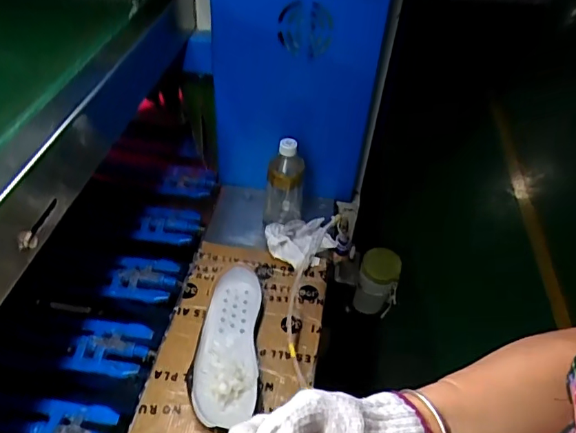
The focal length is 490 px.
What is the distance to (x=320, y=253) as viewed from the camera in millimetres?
830

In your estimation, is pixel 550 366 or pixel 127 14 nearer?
pixel 550 366

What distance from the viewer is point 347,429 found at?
322mm

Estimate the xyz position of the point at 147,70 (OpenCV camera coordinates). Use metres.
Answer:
(-0.252, -0.261, 0.871)

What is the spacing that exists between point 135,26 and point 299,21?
1.025 ft

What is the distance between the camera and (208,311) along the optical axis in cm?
74.0

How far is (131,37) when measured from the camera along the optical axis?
0.829 metres

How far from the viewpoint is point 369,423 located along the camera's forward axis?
1.091 ft

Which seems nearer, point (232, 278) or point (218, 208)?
point (232, 278)

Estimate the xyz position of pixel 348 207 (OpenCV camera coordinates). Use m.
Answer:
(0.116, -0.016, 0.929)

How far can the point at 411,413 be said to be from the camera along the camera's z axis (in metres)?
0.354

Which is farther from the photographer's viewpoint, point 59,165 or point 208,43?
point 59,165

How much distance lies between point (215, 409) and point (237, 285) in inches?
7.76

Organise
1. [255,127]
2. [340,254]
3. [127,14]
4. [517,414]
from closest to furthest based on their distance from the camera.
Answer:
[517,414] → [127,14] → [340,254] → [255,127]

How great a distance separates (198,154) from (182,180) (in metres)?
0.062

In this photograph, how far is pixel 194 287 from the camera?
0.788m

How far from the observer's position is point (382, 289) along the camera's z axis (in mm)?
894

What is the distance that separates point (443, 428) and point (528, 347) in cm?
10.7

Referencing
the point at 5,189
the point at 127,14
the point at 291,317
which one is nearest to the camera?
the point at 5,189

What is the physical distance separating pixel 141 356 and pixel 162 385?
0.088 m

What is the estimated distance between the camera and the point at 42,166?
805 millimetres

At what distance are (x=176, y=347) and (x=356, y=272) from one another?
0.376 meters

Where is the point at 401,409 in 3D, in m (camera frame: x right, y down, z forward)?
(0.083, 0.141, 0.355)
